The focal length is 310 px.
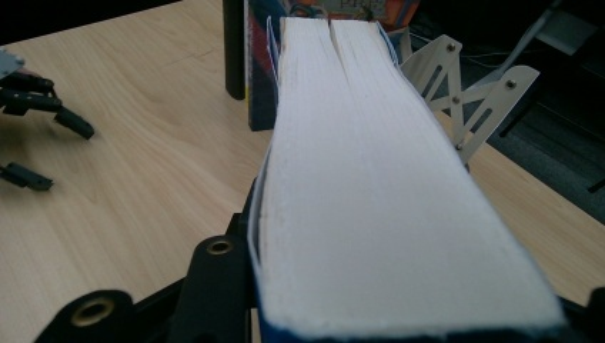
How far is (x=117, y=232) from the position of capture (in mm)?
315

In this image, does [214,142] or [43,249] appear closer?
[43,249]

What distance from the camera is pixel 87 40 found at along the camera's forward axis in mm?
477

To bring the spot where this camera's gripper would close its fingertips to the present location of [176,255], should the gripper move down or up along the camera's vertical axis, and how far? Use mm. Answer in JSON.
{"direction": "down", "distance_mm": 77}

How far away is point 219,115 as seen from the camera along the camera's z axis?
0.427m

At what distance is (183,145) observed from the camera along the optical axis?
0.390m

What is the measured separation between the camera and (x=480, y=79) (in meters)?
1.753

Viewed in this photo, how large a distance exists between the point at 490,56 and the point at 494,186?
185.2 cm

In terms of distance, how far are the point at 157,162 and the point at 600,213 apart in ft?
5.586

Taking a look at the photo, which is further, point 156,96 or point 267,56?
point 156,96

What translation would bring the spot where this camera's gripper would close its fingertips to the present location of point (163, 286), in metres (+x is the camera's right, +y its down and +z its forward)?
(-0.140, 0.102, 0.180)

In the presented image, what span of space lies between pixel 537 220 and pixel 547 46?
1824 millimetres

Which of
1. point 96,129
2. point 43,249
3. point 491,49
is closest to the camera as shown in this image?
point 43,249

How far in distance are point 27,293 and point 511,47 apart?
2.386 metres

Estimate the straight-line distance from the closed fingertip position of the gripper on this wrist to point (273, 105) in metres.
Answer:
0.298

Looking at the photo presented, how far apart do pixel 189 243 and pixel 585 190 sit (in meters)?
1.714

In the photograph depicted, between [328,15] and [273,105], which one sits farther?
[273,105]

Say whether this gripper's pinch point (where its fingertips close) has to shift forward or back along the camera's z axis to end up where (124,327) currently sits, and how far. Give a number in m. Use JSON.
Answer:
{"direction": "back", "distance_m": 0.056}

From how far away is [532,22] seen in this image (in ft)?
5.512

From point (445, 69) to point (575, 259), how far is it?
28.2cm

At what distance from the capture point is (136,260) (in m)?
0.302

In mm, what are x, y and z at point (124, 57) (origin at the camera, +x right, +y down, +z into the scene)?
(-268, -172, 467)

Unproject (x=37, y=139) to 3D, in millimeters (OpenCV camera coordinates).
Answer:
(-312, -38, 364)

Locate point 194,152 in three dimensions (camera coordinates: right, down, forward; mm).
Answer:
(-133, -24, 386)

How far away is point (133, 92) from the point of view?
42.9 cm

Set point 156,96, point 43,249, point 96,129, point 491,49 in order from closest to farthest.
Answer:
point 43,249 → point 96,129 → point 156,96 → point 491,49

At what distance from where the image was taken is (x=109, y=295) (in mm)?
60
